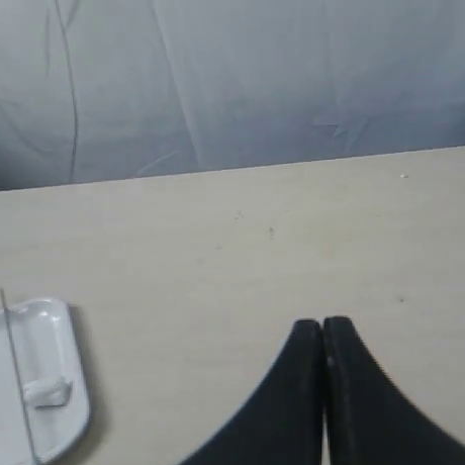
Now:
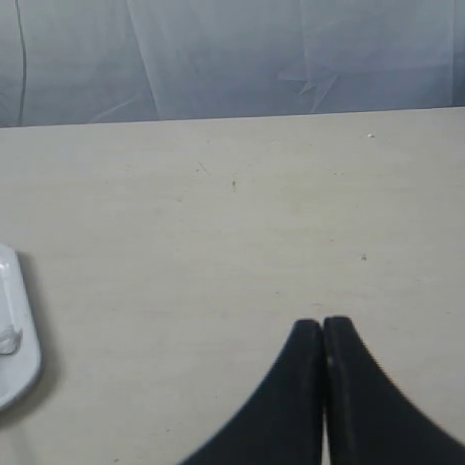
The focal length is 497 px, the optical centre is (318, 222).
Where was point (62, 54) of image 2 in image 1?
[109, 113]
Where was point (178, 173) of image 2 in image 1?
[217, 222]
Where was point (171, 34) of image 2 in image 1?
[209, 90]
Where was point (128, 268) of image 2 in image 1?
[171, 317]
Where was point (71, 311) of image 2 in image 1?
[117, 362]
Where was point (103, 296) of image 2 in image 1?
[147, 346]
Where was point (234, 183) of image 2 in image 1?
[269, 229]
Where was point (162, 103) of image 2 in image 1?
[201, 154]
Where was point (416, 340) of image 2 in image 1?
[456, 386]
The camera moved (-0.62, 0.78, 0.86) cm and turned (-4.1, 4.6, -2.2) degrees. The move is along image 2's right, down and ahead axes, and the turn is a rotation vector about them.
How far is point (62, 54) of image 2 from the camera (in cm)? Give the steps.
Match in image 1: (109, 113)
Lens distortion: small
Without the rotation = (109, 113) rotated by (4.1, -4.6, 2.2) degrees = (61, 61)
Shift in y = 61 − 54 = 7 px, too small to triangulate
Depth ≈ 77.7 cm
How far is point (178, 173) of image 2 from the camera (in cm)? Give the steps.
Match in image 1: (217, 222)
Lens distortion: small
Without the rotation = (217, 222) rotated by (4.1, -4.6, 2.2) degrees = (175, 181)
Shift in y = 181 − 173 = 8 px, too small to triangulate
Depth ≈ 55.6 cm
